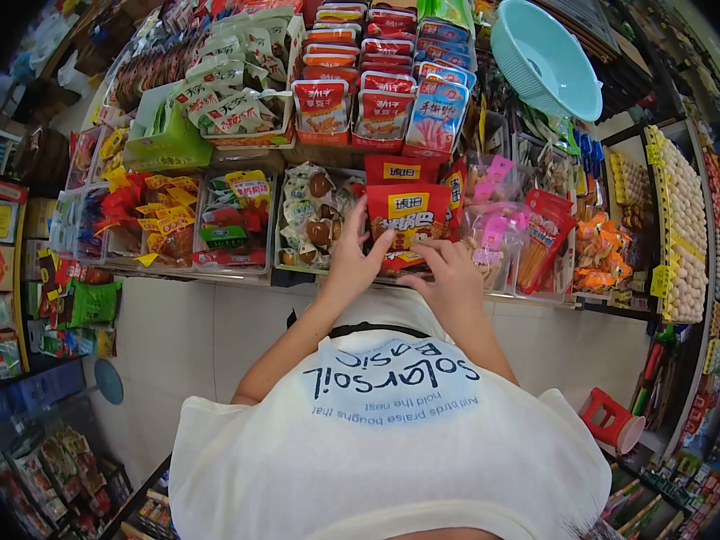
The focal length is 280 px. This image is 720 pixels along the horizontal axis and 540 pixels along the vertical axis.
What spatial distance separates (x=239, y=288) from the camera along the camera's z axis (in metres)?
1.39

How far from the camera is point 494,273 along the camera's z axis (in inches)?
18.47

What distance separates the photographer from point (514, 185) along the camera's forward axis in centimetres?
46.9

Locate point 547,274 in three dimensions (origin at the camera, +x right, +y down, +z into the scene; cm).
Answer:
(45.5, 0.7, 56.5)

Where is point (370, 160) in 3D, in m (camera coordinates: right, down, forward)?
(0.016, -0.175, 0.421)

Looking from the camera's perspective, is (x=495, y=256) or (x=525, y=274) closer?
(x=495, y=256)

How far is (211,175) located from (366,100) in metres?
0.34

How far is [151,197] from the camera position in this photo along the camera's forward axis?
1.648ft

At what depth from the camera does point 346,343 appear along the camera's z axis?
0.35m

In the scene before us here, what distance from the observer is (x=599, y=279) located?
41.5cm

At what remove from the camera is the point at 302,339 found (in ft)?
1.19

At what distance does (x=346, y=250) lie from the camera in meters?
0.36

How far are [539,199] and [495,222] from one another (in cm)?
14.2

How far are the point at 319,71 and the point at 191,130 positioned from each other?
0.20m

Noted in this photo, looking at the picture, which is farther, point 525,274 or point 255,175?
point 525,274

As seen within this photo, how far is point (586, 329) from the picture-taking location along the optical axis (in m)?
1.55

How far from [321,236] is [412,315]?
0.21 m

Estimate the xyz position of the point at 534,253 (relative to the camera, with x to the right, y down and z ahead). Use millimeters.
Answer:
(362, -38, 498)

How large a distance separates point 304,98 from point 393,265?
279mm

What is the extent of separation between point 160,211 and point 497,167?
2.034ft
